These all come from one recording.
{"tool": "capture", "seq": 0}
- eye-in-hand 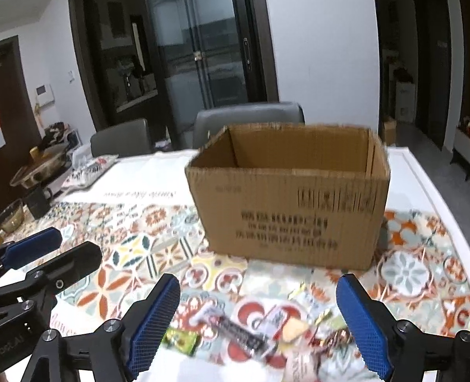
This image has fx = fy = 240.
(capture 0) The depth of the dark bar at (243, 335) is 9.0 inches.
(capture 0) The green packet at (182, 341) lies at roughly 9.3 inches from the camera.
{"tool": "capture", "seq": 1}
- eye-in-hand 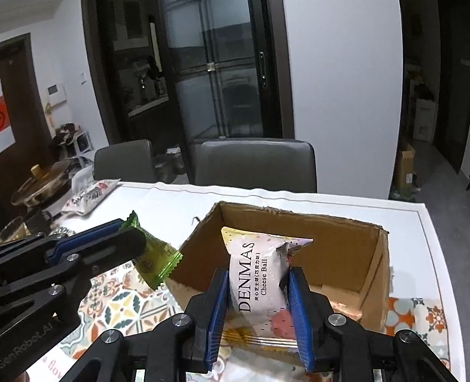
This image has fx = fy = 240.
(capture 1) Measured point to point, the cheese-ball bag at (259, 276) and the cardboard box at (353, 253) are 9.3 inches apart.
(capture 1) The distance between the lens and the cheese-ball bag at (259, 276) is 4.1 inches.
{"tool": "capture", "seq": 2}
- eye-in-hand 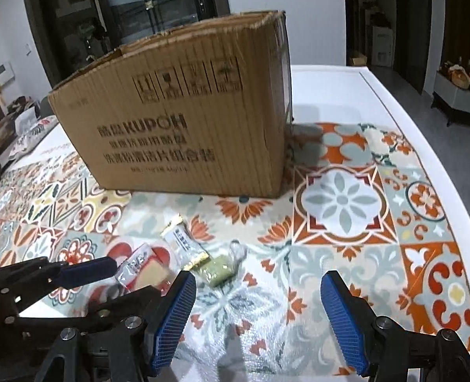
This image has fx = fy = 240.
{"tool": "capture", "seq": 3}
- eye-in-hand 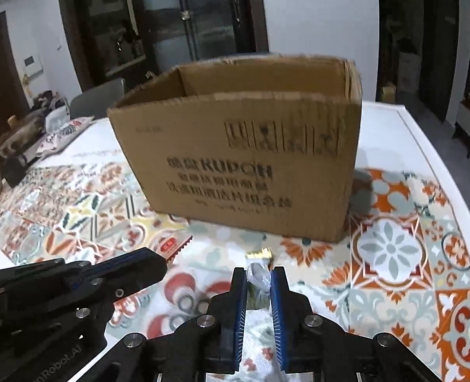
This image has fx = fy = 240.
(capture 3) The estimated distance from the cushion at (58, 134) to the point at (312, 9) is 48.5 inches.
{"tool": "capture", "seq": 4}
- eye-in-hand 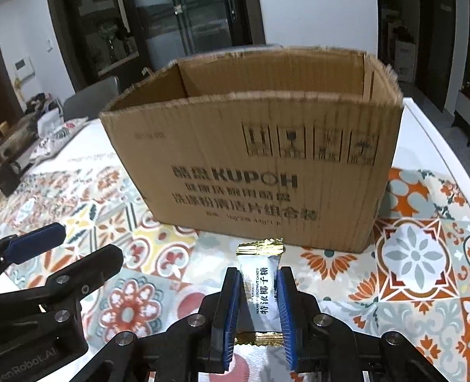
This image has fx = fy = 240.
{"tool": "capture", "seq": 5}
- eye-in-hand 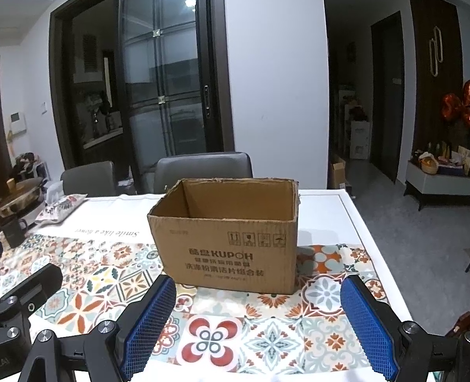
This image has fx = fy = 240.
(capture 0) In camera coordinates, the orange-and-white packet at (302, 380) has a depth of 6.6 inches.
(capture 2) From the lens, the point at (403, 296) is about 5.1 inches away.
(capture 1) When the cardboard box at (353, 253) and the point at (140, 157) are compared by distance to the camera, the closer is the cardboard box at (353, 253).
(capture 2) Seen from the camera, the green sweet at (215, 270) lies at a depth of 6.7 inches.
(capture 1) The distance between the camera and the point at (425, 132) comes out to 96.7 inches.
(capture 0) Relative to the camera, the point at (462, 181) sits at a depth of 55.3 inches.
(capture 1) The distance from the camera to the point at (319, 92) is 44.5 inches.
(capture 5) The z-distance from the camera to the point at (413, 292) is 40.6 inches.
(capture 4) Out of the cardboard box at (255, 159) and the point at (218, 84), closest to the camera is the cardboard box at (255, 159).
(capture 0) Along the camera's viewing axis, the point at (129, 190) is 24.8 inches out.
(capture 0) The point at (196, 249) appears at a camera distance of 15.0 inches.
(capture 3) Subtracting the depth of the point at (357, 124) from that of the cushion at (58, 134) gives 19.5 inches.
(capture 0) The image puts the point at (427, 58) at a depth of 76.6 inches.
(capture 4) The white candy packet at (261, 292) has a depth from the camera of 4.2 inches.
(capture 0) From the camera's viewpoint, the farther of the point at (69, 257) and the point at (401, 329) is the point at (69, 257).
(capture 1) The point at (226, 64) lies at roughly 52.7 inches from the camera.
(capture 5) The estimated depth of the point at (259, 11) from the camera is 44.9 inches.
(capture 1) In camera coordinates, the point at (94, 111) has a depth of 69.8 inches.
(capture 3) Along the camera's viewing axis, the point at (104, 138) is 23.6 inches out.
